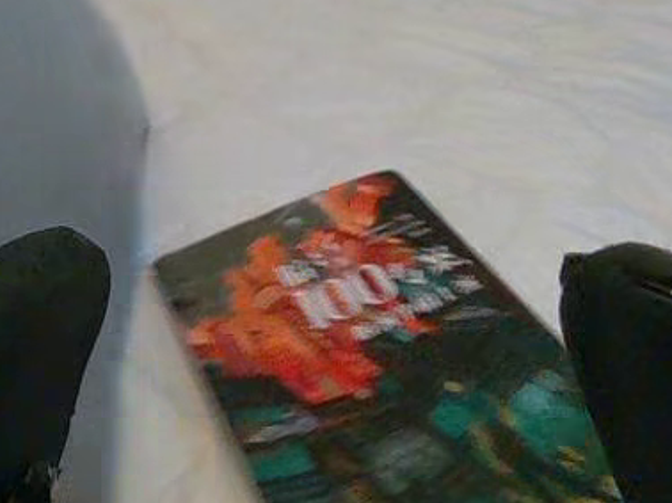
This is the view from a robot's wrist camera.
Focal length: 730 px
Between the book located at (386, 395) and the point at (255, 15), the one lying at greater depth is the point at (255, 15).
The 3D distance between the point at (255, 15) and the book located at (386, 395) comes to 40.5 cm.
The distance from the camera to the point at (187, 400) comes out to 31.3 cm.
